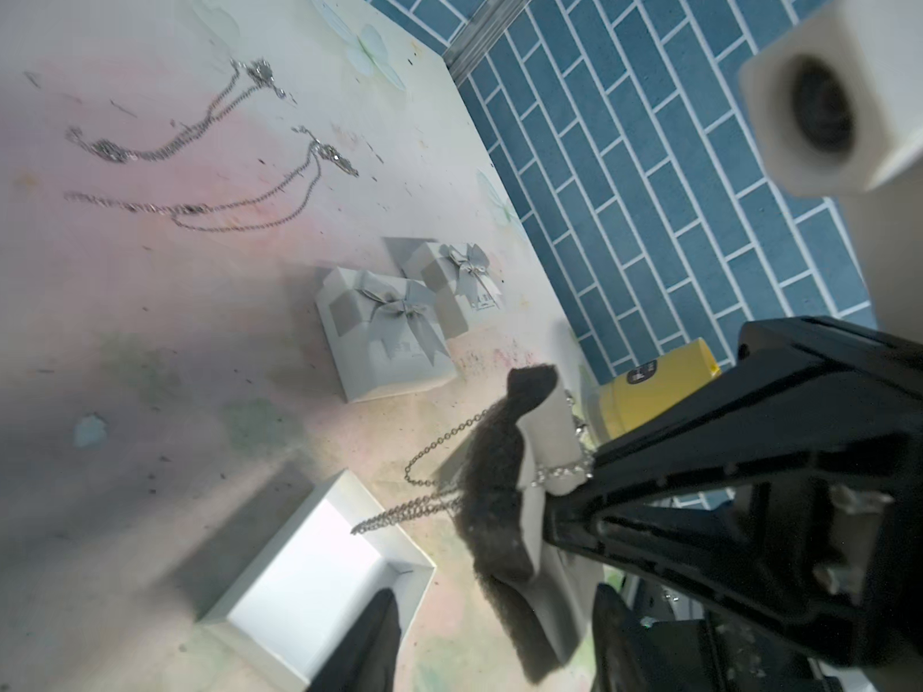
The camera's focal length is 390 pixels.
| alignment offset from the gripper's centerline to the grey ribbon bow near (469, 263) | 2.1 centimetres to the left, then 1.5 centimetres up. |
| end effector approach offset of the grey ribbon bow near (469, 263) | 27.1 centimetres. |
